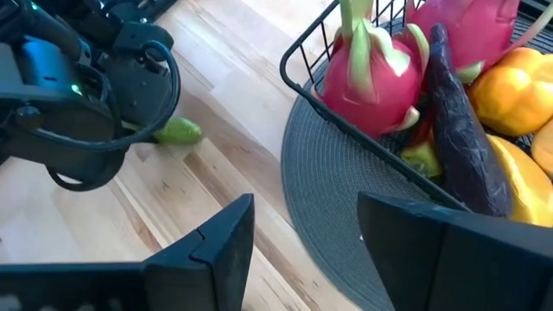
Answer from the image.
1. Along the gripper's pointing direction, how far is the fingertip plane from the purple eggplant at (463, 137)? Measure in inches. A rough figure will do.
The remaining forward travel before the fingers are even with the purple eggplant at (463, 137) is 4 in.
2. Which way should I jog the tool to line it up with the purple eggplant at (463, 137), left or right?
With respect to the fingers, the purple eggplant at (463, 137) is located on the right.
